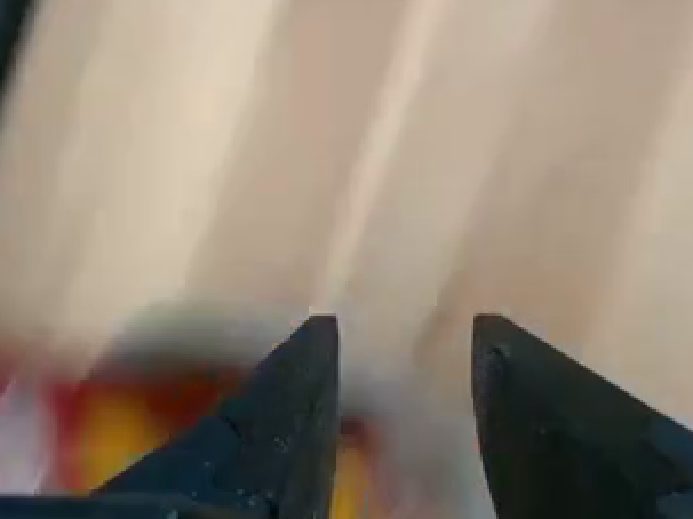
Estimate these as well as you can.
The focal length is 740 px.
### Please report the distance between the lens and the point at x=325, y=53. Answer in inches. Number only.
10.5

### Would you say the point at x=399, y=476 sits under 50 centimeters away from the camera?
yes

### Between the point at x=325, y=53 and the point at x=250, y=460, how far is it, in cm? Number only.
22.2

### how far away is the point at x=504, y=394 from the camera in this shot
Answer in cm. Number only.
9.0

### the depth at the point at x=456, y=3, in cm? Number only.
25.7

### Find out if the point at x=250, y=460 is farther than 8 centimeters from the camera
no

